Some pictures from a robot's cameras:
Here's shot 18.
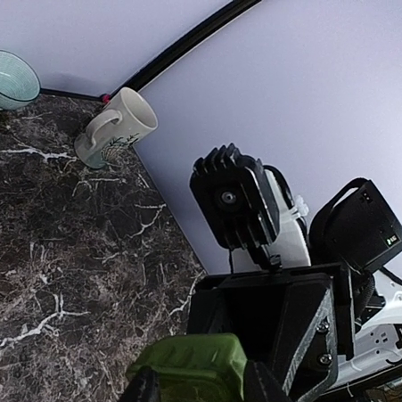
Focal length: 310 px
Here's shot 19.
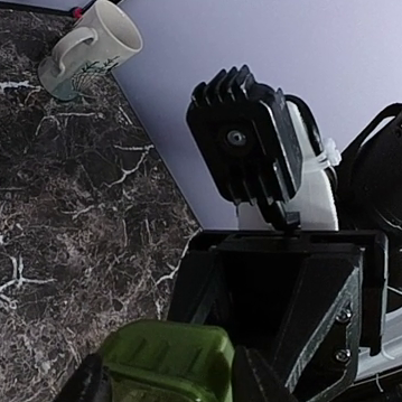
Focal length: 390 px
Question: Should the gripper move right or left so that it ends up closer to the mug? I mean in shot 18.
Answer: left

